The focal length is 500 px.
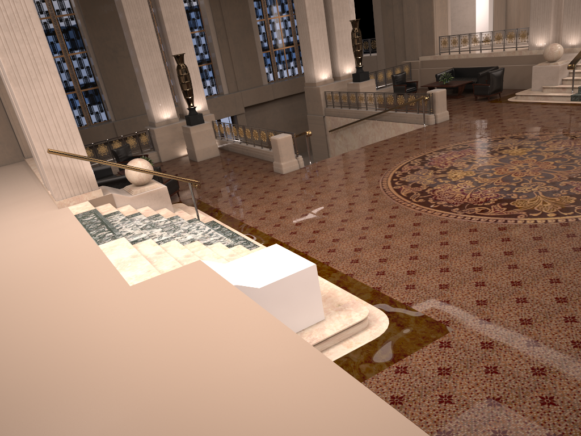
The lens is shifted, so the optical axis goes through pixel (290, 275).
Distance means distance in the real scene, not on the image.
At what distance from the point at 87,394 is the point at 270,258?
2.47 metres

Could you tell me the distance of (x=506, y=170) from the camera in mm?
9161

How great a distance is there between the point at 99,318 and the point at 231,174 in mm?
8324

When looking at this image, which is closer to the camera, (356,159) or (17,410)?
(17,410)

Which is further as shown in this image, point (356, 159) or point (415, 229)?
point (356, 159)

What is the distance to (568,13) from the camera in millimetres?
13876

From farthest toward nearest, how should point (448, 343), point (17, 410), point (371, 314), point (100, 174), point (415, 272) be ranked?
point (100, 174) → point (415, 272) → point (371, 314) → point (448, 343) → point (17, 410)

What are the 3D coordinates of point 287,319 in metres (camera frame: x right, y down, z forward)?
(-0.03, 0.45, 5.12)

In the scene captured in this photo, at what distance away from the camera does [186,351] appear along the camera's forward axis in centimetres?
376

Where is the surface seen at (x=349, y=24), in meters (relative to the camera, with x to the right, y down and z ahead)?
(2.03, -8.58, 17.08)

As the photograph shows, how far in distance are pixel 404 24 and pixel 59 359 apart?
19227mm

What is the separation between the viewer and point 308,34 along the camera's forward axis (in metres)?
16.5

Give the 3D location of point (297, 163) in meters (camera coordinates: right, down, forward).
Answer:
(0.15, -2.58, 11.55)

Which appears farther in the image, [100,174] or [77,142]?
[100,174]

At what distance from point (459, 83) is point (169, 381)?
51.2 ft

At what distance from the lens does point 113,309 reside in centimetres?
460

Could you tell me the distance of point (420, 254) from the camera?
22.0 feet

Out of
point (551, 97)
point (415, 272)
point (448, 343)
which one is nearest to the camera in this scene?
point (448, 343)

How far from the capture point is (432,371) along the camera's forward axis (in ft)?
15.0

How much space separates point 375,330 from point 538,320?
160 cm

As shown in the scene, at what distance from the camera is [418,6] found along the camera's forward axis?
720 inches

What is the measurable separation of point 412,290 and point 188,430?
143 inches

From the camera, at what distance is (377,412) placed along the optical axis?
2861 millimetres
